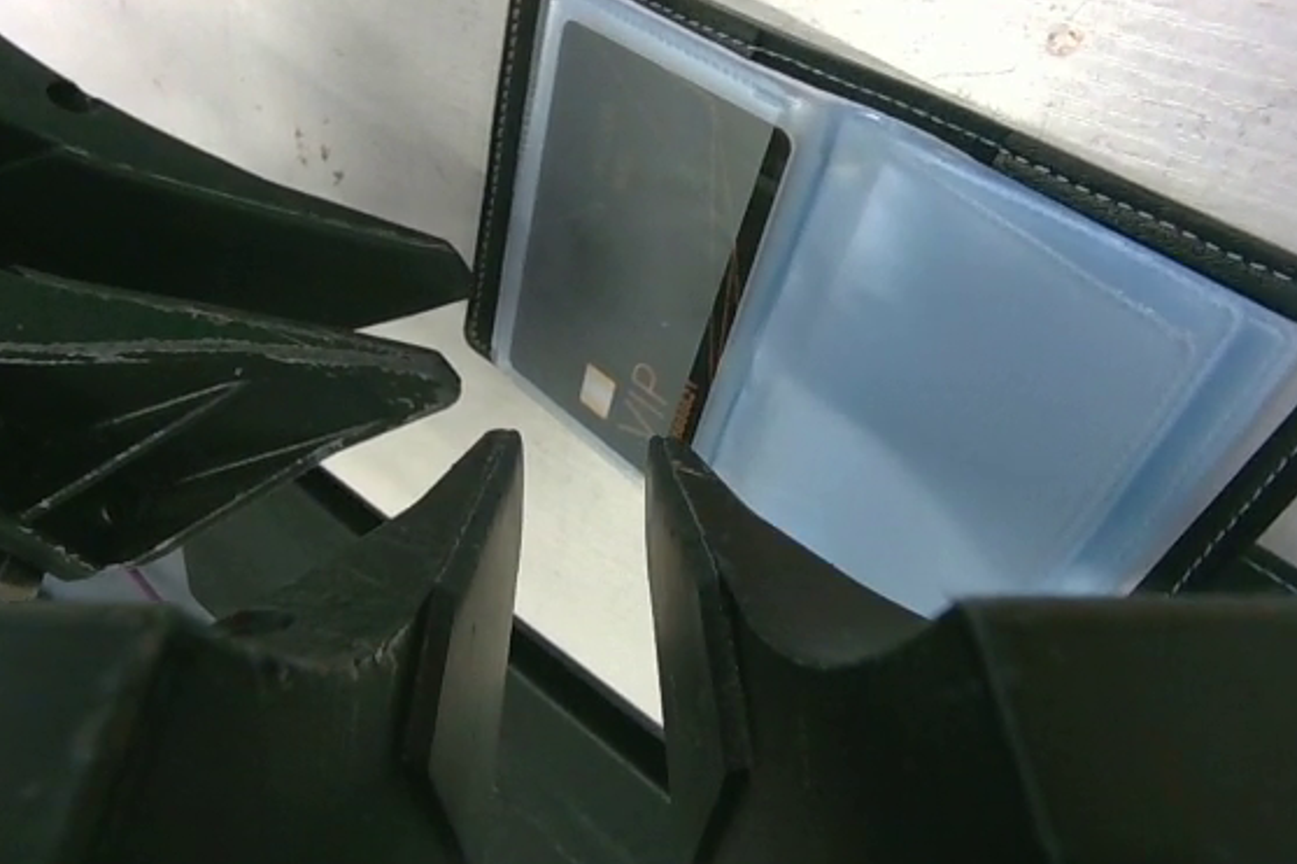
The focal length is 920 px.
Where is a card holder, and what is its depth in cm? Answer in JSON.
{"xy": [986, 369], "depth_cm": 14.5}
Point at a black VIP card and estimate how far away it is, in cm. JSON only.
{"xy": [648, 166], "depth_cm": 17.2}
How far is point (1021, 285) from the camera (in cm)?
13.7
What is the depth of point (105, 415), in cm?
16.1
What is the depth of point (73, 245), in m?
0.176
